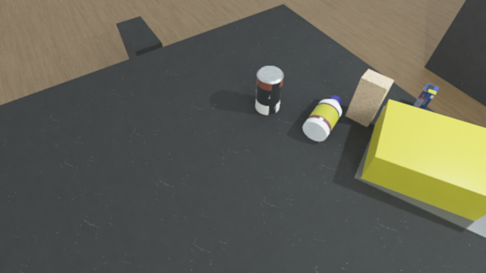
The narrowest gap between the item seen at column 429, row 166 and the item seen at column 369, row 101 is 0.01 metres.
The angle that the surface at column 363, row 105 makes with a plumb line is 0 degrees.
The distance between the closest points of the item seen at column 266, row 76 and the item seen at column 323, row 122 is 0.09 metres.
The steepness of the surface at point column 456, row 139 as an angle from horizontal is 0 degrees.
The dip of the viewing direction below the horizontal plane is 53 degrees.
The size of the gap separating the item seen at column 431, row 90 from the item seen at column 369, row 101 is 0.11 metres.
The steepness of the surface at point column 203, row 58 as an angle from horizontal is 0 degrees.
